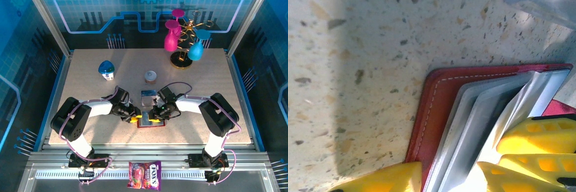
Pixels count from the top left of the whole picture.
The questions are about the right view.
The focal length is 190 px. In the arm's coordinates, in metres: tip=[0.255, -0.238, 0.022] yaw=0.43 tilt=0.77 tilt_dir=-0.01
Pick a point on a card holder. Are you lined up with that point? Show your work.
Card holder: pixel (435, 111)
Going straight down, the gripper lands at: (442, 165)
Error right in the picture ≈ 0.001 m
Error up in the picture ≈ 0.036 m
Picture right, in the arm's axes = (cos(yaw), sin(yaw)) = (cos(0.43), sin(0.43)) = (0.909, 0.417)
Picture up, in the arm's axes = (-sin(yaw), cos(yaw)) = (-0.417, 0.909)
Move = error right × picture right + error up × picture up = 0.001 × (0.909, 0.417) + 0.036 × (-0.417, 0.909) = (-0.014, 0.033) m
Target = tip + move = (0.255, -0.238) + (-0.014, 0.033) = (0.241, -0.205) m
Length of the move = √((-0.014)² + 0.033²) = 0.036 m
Lined up (within 0.02 m)? 0.036 ≥ 0.02, so no
